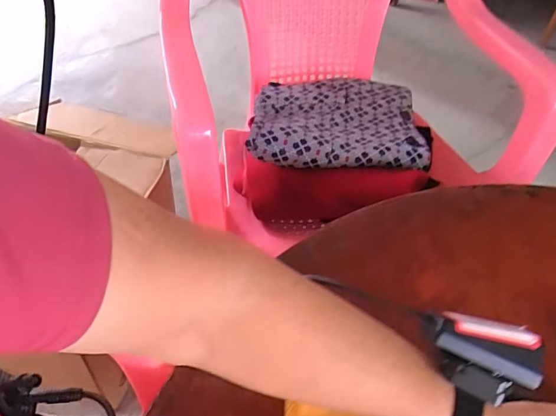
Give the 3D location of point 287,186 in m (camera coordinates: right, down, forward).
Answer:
(0.013, -0.029, 0.616)

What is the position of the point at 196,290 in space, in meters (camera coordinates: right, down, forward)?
(-0.038, 0.039, 0.215)

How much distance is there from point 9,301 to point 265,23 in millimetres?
686

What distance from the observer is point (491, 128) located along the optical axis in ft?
4.967

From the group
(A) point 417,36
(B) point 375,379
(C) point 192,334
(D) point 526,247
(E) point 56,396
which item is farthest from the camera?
(A) point 417,36

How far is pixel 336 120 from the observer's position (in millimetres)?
651

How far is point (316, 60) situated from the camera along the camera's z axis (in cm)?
81.7

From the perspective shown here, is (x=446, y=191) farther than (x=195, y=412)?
Yes

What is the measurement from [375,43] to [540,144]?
333 mm

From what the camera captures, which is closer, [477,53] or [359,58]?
[359,58]

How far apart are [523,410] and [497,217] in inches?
8.39

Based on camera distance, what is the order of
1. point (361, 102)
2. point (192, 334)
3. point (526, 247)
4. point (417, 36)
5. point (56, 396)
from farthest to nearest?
1. point (417, 36)
2. point (361, 102)
3. point (526, 247)
4. point (56, 396)
5. point (192, 334)

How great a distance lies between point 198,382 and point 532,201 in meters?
0.397

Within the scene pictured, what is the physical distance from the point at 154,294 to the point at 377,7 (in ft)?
2.342

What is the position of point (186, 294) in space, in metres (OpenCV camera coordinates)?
(-0.043, 0.040, 0.213)

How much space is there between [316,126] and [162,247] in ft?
1.497

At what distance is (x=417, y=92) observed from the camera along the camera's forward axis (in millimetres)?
1517

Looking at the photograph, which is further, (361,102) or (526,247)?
(361,102)

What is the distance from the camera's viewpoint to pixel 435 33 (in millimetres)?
1479

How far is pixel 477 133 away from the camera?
1.531m

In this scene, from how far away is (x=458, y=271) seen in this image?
43.3 centimetres

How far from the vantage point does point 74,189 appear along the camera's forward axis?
17.8 cm

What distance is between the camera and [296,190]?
61.7 centimetres
